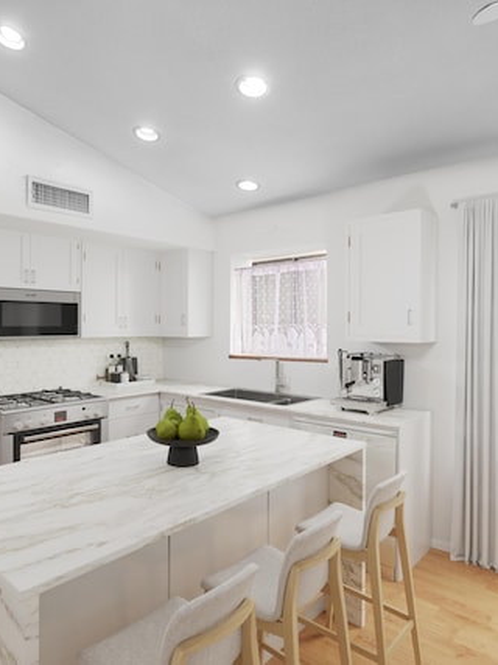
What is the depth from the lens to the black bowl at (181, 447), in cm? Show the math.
Opposite edges: (146, 433), (219, 433)
Actual size across the view ≈ 29.2 cm
Size in the image = 219 - 146 = 73 px
Focal length ≈ 490 px
Depth = focal length × actual size / size in the image = 490 × 29.2 / 73 = 196.0 cm
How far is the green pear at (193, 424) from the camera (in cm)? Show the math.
Opposite edges: (190, 403), (190, 440)
Actual size across the view ≈ 14.4 cm
Size in the image = 440 - 403 = 37 px
Depth = focal length × actual size / size in the image = 490 × 14.4 / 37 = 190.7 cm
